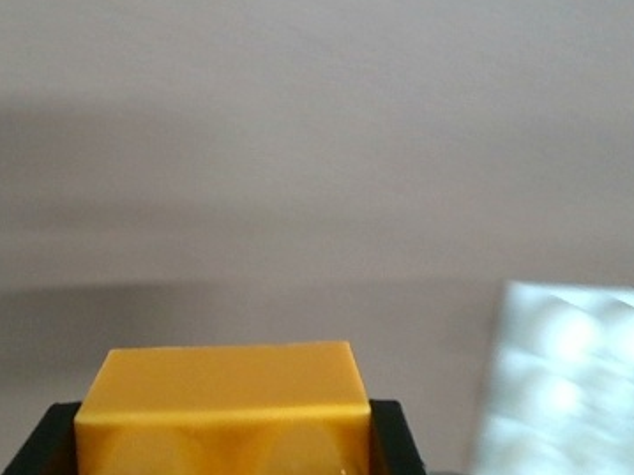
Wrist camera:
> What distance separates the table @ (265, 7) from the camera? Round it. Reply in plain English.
Seen from the camera, the table @ (265, 7) lies at a depth of 10 inches.
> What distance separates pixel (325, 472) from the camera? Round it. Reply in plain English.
Seen from the camera, pixel (325, 472) lies at a depth of 5 inches.
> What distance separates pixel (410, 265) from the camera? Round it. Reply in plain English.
Seen from the camera, pixel (410, 265) lies at a depth of 12 inches.
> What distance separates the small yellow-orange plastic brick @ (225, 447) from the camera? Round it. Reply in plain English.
Seen from the camera, the small yellow-orange plastic brick @ (225, 447) lies at a depth of 6 inches.
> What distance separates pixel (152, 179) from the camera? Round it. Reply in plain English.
Seen from the camera, pixel (152, 179) lies at a depth of 10 inches.
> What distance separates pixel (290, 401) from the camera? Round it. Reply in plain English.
Seen from the camera, pixel (290, 401) lies at a depth of 6 inches.
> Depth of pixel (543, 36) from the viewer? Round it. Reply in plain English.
From the viewpoint of this photo, pixel (543, 36) is 11 inches away.
